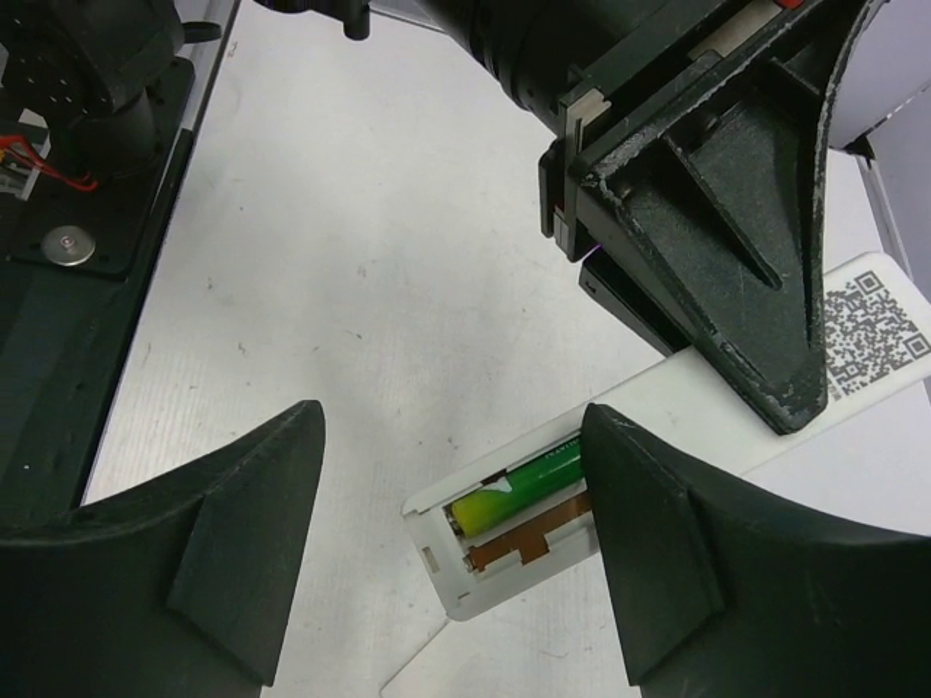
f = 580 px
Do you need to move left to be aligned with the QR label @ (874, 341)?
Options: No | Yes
No

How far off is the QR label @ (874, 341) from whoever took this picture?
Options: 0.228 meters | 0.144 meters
0.144 meters

